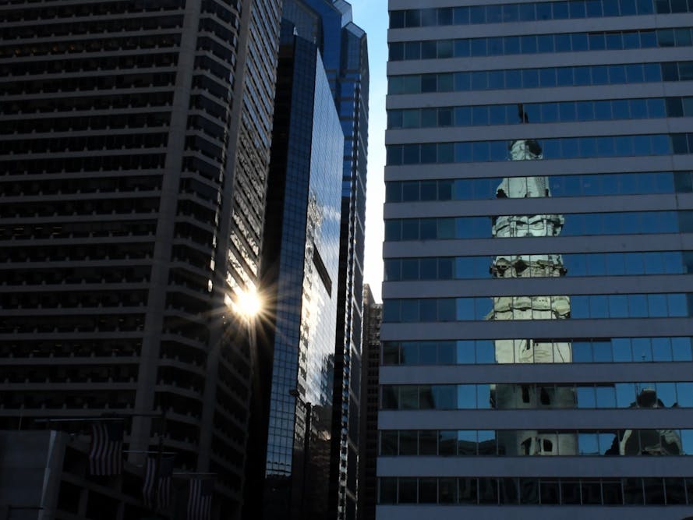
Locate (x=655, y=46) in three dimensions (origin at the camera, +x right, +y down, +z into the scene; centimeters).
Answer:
(2483, -1714, 7308)

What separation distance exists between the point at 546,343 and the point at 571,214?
1034 centimetres

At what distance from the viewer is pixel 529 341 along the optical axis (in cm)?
6436

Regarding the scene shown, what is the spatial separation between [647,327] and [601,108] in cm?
1807

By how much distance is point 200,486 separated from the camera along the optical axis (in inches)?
2315

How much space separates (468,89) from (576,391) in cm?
2573

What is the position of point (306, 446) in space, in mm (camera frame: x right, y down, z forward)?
(-2207, 10352, 50452)

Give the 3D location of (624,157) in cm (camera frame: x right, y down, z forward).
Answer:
(2106, -781, 6911)

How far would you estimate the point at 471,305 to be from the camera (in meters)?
65.8

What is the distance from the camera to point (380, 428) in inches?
2506

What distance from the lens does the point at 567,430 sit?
6172cm

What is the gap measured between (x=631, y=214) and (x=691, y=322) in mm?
9061

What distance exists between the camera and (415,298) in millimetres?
66606

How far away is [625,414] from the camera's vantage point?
61.7 m

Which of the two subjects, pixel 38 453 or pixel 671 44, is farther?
pixel 671 44

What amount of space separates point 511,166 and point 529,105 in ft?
18.5

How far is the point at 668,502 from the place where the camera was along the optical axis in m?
59.5

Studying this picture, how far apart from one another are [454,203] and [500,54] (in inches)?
550

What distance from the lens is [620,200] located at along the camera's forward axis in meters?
67.8
